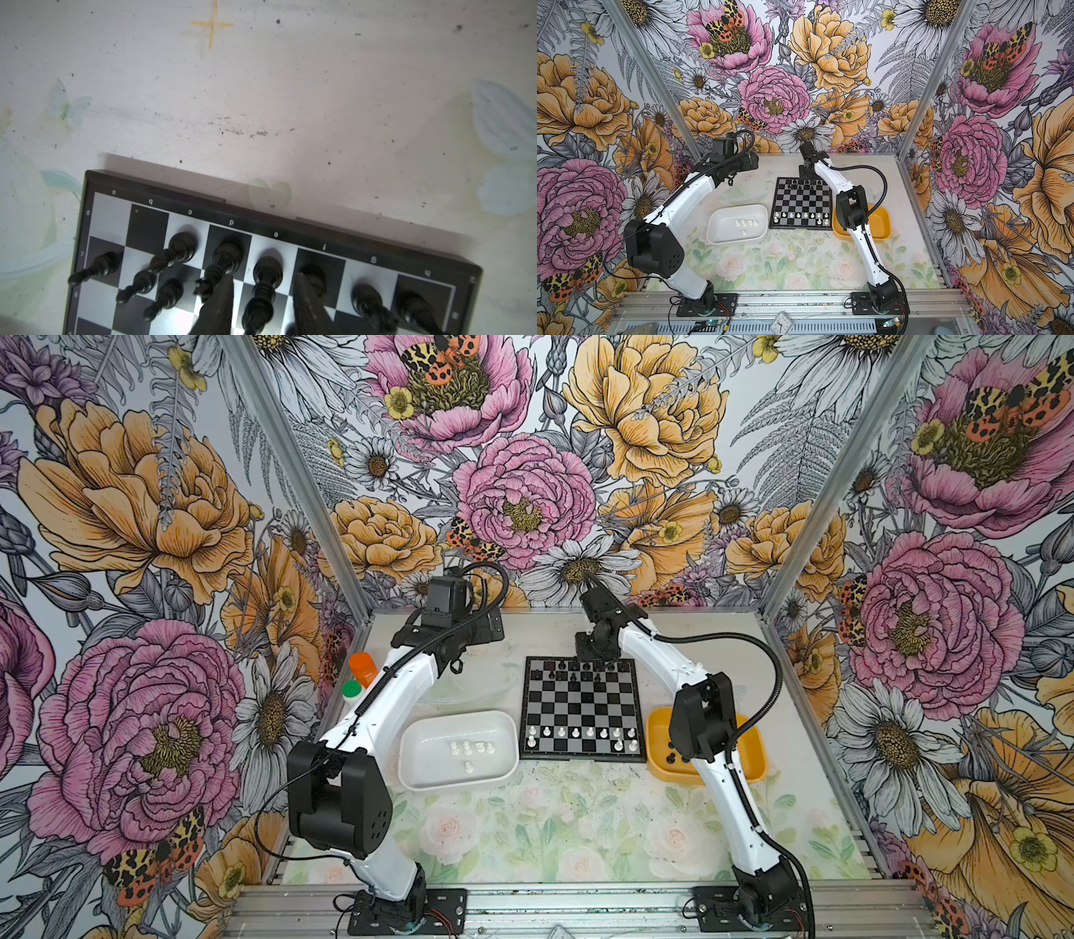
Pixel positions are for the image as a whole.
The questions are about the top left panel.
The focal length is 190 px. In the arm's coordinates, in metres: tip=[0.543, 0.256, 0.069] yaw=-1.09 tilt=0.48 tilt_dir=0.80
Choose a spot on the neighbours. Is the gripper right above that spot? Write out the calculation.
Neighbours: at (227, 254)
Spot straight below the gripper: (268, 257)
Gap right in the image ≈ -0.027 m
Gap up in the image ≈ 0.003 m
Image right, in the arm's axes = (cos(yaw), sin(yaw)) = (cos(-1.09), sin(-1.09)) = (0.462, -0.887)
Image up, in the arm's axes = (-sin(yaw), cos(yaw)) = (0.887, 0.462)
Move = gap right * image right + gap up * image up = -0.027 * (0.462, -0.887) + 0.003 * (0.887, 0.462) = (-0.010, 0.025) m
Target = tip + move = (0.543, 0.256) + (-0.010, 0.025) = (0.533, 0.281) m
Distance to move = sqrt((-0.010)^2 + 0.025^2) = 0.027 m
Lined up (within 0.02 m)? 0.027 >= 0.02, so no
